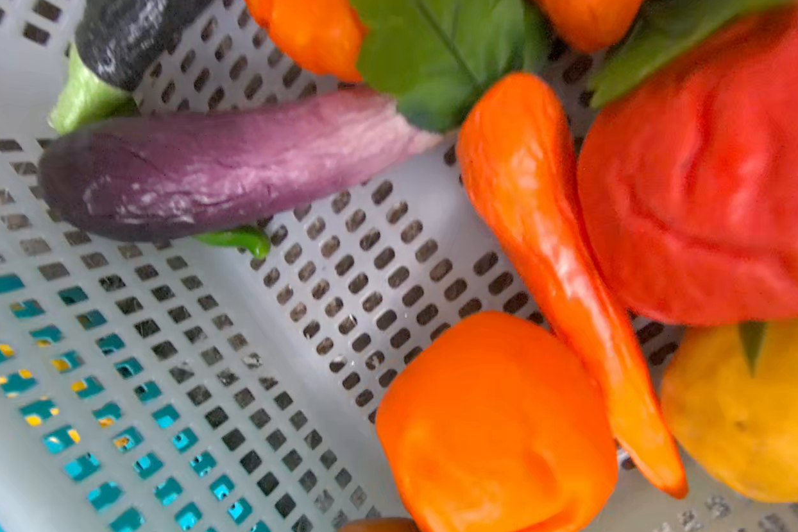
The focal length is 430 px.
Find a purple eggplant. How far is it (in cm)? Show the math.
Location: (169, 176)
Endpoints: (43, 191), (439, 139)
Size in pixels = sqrt((439 - 43)^2 + (191 - 139)^2) = 399 px
Physical size ≈ 13.6 cm
Distance = focal length * physical size / size in pixels = 430 * 13.6 / 399 = 14.7 cm
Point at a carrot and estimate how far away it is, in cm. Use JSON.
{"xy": [516, 141], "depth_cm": 11.8}
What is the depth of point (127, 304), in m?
0.160
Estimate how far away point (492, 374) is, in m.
0.118
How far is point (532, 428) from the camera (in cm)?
11.2
